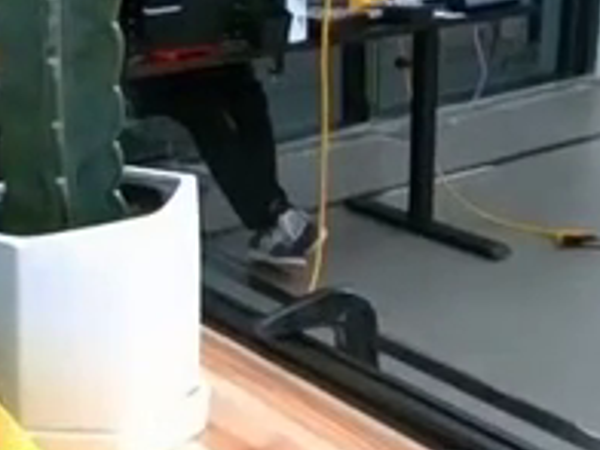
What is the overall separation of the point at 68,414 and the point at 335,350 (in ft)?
0.65

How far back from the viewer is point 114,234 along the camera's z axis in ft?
1.60

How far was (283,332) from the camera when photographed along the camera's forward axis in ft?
2.18

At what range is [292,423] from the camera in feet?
1.91

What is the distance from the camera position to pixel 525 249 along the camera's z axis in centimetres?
332.1

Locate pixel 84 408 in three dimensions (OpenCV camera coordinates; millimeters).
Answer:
(-115, 97, 513)

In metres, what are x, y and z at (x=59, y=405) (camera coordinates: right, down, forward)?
(-0.128, 0.096, 0.510)

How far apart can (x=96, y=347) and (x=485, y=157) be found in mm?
3952

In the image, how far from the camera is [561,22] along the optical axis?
18.168ft

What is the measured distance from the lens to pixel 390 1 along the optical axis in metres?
3.06

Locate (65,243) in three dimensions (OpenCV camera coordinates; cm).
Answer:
(-11.5, 0.9, 47.8)

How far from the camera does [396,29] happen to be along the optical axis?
118.27 inches

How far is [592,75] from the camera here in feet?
18.83

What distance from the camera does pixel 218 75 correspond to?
290.3 cm

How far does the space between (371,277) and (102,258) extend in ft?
8.70
